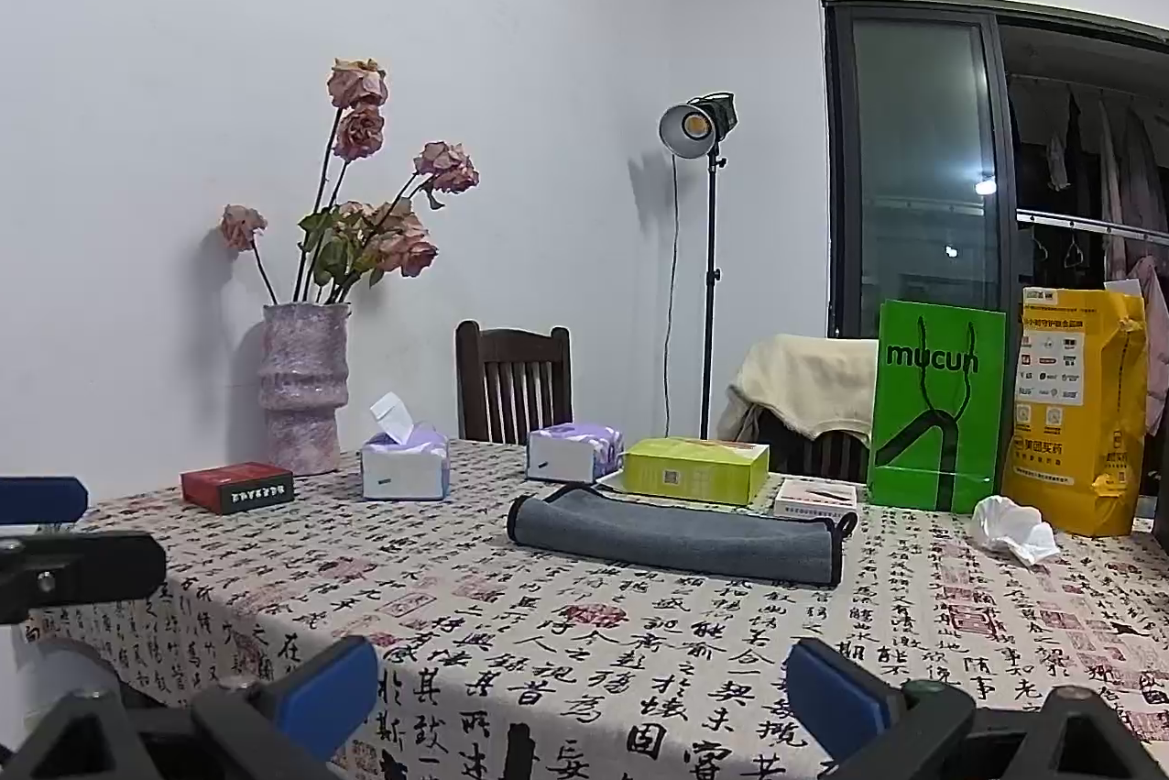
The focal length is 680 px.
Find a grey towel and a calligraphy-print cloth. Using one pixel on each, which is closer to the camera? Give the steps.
Grey towel: at (574, 520), depth ≈ 58.7 cm
Calligraphy-print cloth: at (549, 689), depth ≈ 34.9 cm
Comparison: 34.9 < 58.7
Answer: calligraphy-print cloth
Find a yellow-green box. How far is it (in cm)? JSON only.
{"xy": [692, 470], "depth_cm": 81.4}
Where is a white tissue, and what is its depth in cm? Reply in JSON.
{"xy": [1012, 528], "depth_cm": 59.5}
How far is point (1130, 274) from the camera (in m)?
2.244
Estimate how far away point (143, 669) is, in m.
0.515
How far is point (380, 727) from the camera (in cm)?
37.9
